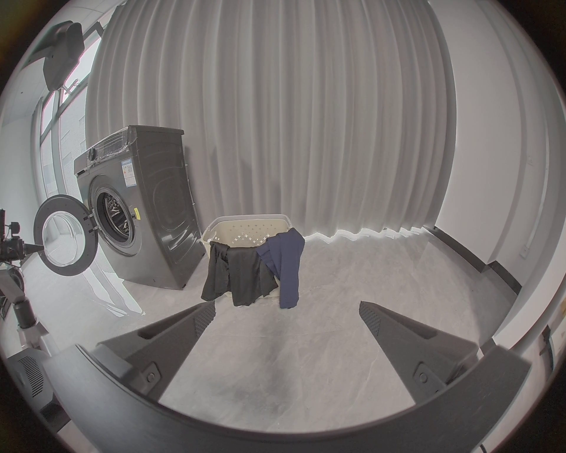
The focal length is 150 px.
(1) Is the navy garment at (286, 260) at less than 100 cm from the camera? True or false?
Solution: true
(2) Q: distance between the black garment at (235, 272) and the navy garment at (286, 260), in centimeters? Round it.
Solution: My estimate is 21 cm.
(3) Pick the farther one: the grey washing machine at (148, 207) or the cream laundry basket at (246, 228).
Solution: The cream laundry basket is further away.
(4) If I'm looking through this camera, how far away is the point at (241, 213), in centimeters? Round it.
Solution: 121 cm.
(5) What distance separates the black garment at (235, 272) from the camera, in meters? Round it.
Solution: Roughly 0.58 m.
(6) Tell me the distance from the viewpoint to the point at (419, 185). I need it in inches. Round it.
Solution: It's roughly 43 in from the lens.
